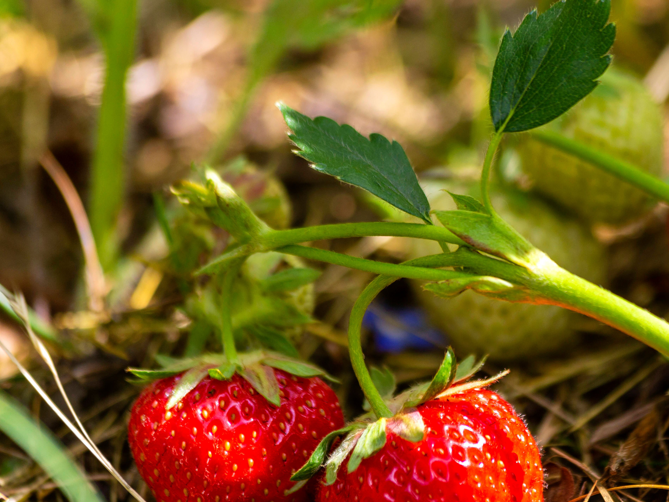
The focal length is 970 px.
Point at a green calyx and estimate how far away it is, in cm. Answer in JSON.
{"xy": [395, 424], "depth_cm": 13.3}
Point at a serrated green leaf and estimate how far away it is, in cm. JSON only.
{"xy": [357, 159], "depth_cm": 13.4}
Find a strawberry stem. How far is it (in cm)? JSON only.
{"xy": [357, 350], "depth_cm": 13.8}
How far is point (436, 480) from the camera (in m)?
0.13
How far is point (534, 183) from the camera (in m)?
0.19
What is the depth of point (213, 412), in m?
0.14
